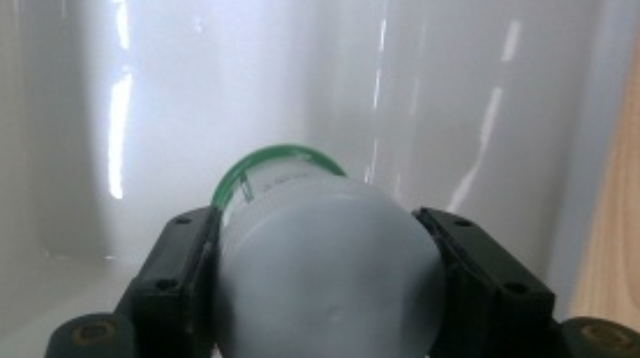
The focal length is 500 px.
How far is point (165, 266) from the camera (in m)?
0.082
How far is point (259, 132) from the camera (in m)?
0.221
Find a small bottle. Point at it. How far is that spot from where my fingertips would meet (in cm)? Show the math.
Where the fingertips would meet: pixel (306, 255), depth: about 11.2 cm
Small bottle: pixel (331, 266), depth: about 8.2 cm
Forward = object depth - fingertip depth = 8.2 - 11.2 = -3.0 cm
Right of the fingertips: about 0.2 cm
Down from the fingertips: about 0.0 cm
Straight-line distance = sqrt(forward^2 + right^2 + down^2) = sqrt((-3.0)^2 + 0.2^2 + 0.0^2) = 3.0 cm
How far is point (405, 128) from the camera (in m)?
0.221
